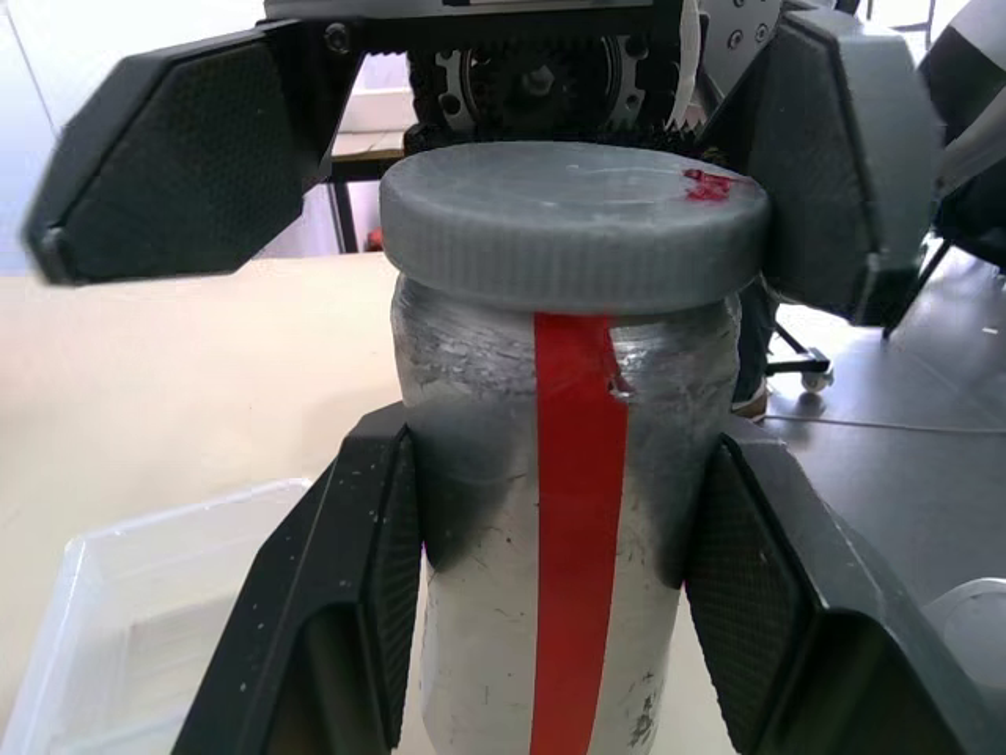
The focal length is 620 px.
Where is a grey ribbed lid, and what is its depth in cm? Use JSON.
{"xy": [543, 227], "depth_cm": 6.0}
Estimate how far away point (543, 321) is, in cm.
6.4
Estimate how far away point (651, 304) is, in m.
0.063
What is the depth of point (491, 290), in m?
0.063
